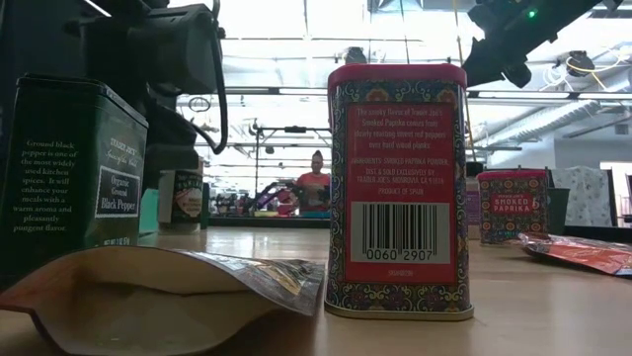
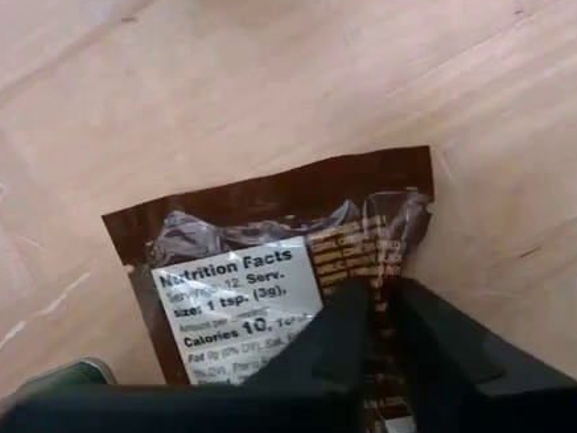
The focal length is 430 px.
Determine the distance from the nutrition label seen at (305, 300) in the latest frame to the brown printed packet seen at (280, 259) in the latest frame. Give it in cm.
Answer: Approximately 1.1 centimeters
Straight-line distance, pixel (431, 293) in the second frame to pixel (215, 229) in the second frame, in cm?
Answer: Approximately 5.1 centimeters
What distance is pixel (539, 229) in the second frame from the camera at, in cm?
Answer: Approximately 8.8 centimeters
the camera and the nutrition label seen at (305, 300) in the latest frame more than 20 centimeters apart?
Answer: No
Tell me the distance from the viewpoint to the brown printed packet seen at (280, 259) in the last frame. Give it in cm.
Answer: Approximately 9.9 centimeters
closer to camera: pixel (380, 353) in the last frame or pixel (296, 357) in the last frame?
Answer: Pixel (296, 357) in the last frame
